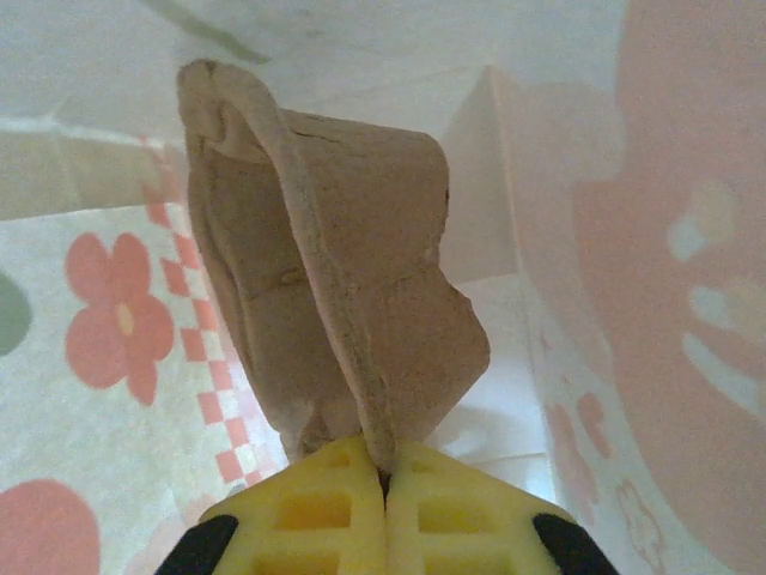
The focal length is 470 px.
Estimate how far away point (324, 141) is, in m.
0.088
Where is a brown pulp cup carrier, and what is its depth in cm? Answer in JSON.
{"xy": [344, 347], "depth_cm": 8.0}
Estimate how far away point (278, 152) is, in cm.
7.5
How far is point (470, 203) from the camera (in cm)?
22.6
